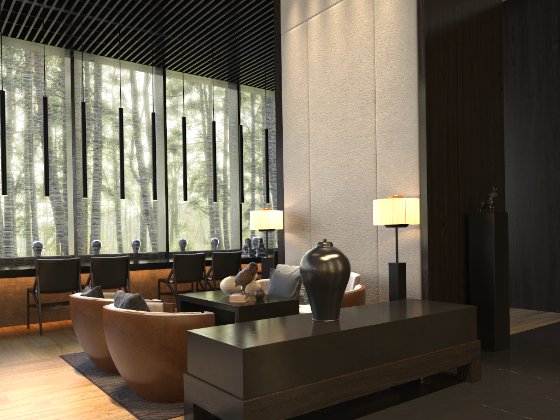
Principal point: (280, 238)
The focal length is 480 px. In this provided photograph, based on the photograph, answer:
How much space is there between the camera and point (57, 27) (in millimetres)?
6648

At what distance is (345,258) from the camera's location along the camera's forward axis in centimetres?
288

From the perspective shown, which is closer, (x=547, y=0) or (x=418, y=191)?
(x=418, y=191)

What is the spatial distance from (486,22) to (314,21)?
1726 mm

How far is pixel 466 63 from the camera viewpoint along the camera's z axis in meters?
4.42

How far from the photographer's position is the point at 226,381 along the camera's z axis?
2.35m

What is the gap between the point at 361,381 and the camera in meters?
2.66

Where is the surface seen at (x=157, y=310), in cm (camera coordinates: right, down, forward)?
(-89, 53, 354)

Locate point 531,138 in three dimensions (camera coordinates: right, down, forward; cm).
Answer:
(330, -131, 634)

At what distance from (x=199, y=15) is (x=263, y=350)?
5.47 m

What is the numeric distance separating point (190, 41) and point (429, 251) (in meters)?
5.16

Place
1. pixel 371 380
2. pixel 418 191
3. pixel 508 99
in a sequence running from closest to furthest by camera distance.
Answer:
pixel 371 380 < pixel 418 191 < pixel 508 99

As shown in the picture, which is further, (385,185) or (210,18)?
(210,18)

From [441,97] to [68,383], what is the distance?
12.3ft

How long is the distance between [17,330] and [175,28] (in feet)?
14.6

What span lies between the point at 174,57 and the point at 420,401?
671 centimetres

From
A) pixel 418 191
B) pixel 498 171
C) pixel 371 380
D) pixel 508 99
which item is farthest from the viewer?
pixel 508 99

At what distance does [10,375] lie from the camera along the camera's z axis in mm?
3708

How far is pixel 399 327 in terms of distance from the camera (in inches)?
114

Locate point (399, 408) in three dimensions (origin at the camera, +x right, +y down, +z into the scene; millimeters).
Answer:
(703, 1000, 2847)

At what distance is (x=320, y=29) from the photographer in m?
5.13

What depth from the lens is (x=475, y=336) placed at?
11.1ft

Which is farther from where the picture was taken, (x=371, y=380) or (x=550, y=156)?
(x=550, y=156)
